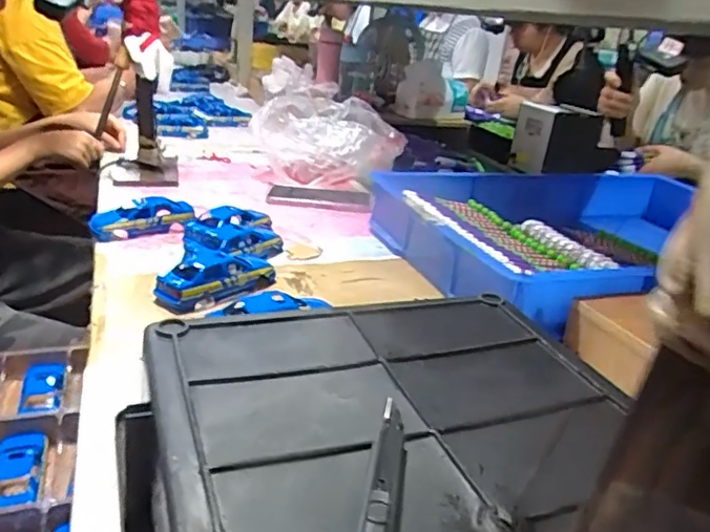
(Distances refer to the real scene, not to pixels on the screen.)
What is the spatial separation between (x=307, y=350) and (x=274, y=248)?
38.2 cm

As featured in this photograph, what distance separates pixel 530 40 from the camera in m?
1.904

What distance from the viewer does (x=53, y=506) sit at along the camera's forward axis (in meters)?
0.605

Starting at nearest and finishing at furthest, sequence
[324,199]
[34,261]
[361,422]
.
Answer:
[361,422] < [324,199] < [34,261]

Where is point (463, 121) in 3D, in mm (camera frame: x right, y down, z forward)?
(279, -372, 1526)

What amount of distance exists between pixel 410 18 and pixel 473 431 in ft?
5.569

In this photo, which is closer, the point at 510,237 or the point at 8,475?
the point at 8,475

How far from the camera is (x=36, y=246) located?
3.866 ft

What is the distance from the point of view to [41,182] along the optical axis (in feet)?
4.520

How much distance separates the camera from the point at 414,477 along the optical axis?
289 millimetres

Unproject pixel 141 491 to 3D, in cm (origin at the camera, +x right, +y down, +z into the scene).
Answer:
(-11.5, 12.1, 31.9)

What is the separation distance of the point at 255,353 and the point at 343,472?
0.360 feet

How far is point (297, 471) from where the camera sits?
280 mm

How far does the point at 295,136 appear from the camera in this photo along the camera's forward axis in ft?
3.407

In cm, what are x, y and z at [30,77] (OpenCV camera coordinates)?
(-70.4, -41.1, 129.3)

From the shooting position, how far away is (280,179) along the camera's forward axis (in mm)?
1044

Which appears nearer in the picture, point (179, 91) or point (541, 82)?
point (179, 91)

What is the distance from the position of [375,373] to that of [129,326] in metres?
0.309

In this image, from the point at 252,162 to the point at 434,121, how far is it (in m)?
0.535

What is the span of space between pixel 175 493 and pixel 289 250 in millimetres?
525

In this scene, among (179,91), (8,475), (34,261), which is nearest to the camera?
(8,475)

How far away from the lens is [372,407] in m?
0.329
